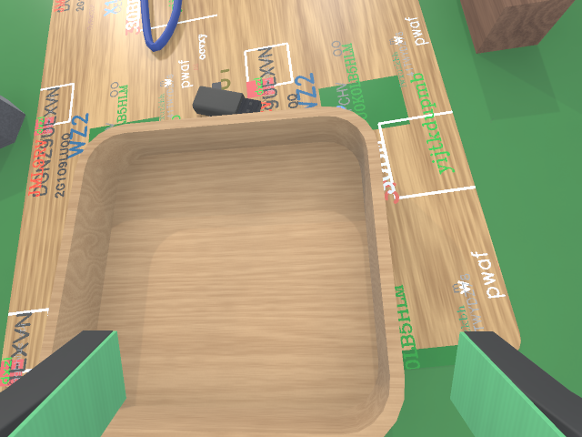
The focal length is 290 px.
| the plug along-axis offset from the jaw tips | 11 centimetres |
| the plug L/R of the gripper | left |
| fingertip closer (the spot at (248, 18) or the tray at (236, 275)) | the tray |
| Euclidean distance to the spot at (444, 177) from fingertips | 13 centimetres |
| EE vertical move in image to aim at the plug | up |
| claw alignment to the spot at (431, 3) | right 9 centimetres, up 16 centimetres |
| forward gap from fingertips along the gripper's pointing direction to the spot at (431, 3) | 14 centimetres |
